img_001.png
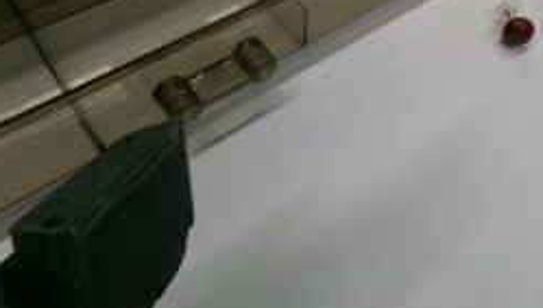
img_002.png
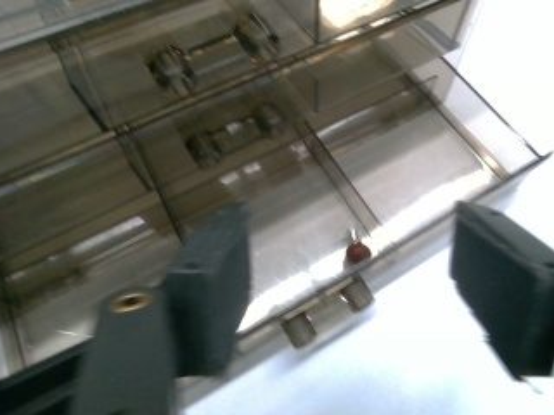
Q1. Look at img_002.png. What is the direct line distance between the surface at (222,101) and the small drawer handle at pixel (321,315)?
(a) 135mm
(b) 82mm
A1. b

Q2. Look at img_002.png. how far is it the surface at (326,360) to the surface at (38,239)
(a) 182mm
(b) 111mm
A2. b

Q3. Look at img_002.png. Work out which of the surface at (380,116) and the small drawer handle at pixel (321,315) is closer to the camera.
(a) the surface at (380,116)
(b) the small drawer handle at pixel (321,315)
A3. b

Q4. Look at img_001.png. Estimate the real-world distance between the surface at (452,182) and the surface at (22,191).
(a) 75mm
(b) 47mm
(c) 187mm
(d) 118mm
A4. d

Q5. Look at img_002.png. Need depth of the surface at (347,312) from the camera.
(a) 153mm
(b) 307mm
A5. a

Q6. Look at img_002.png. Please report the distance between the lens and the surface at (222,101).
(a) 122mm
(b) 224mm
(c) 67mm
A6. a

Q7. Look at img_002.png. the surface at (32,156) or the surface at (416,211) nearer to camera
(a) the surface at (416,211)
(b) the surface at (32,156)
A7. b

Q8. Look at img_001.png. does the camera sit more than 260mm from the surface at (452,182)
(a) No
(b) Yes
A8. a

